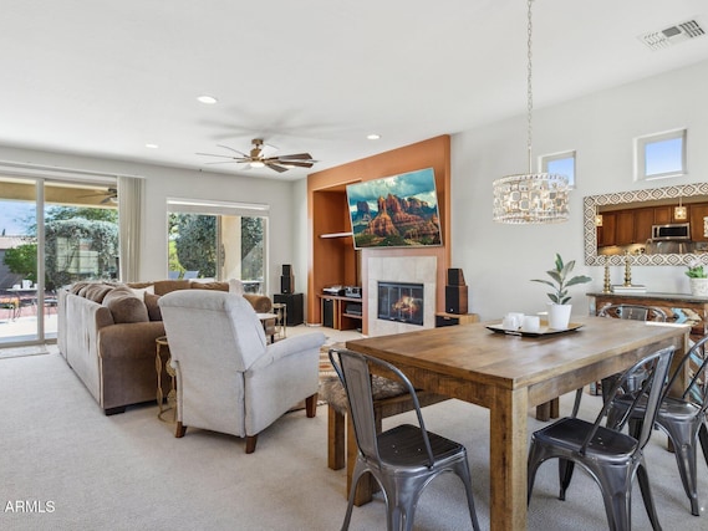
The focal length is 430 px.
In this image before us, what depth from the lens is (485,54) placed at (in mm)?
3221

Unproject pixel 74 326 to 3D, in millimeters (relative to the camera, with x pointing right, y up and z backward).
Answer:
(-2807, -613, -4412)

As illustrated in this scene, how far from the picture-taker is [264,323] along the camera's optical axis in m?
4.78

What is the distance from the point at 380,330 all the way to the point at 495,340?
14.1 feet

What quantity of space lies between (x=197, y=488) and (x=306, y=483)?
0.56 metres

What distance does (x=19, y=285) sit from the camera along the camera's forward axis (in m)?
6.08

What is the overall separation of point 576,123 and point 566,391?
3390 millimetres

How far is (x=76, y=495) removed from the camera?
2.20m

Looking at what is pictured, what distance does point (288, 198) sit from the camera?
27.2ft

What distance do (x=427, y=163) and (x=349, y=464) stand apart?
4280 millimetres

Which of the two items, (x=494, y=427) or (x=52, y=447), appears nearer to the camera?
(x=494, y=427)

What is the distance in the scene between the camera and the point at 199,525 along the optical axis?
1930 mm

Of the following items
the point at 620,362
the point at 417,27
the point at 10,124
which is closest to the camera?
the point at 620,362

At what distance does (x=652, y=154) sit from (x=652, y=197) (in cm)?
38

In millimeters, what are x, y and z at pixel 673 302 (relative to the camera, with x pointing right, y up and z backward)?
(2384, -278, -3172)

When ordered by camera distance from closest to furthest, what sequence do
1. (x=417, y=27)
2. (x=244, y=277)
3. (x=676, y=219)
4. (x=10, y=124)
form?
(x=417, y=27) < (x=676, y=219) < (x=10, y=124) < (x=244, y=277)

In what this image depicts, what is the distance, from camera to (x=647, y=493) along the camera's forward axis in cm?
175

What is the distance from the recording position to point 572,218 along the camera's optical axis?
419cm

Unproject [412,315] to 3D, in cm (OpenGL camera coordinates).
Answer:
(80, -68, -585)

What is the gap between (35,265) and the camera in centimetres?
616

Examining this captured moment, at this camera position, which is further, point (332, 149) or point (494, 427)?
point (332, 149)

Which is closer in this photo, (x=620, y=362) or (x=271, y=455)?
(x=620, y=362)

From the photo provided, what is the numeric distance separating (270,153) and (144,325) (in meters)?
3.01
